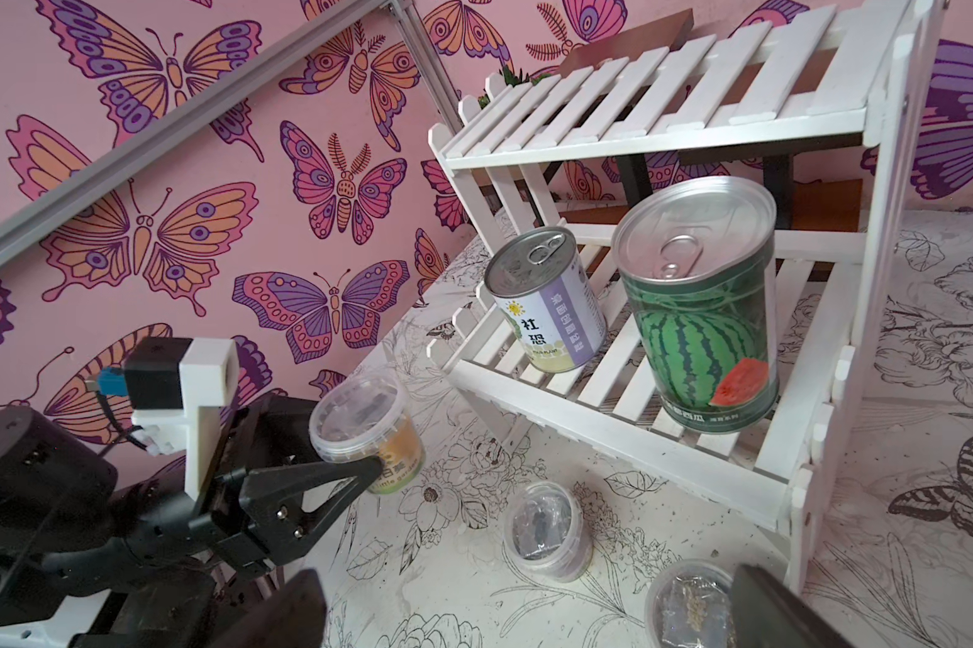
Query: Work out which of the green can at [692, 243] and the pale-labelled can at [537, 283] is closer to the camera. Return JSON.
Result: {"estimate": "green can"}
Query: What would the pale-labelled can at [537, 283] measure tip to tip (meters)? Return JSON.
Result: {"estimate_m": 0.108}
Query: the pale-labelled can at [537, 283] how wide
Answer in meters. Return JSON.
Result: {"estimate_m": 0.064}
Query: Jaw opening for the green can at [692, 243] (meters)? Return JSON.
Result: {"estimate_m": 0.067}
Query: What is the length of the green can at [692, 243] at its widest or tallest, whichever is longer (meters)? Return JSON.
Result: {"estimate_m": 0.134}
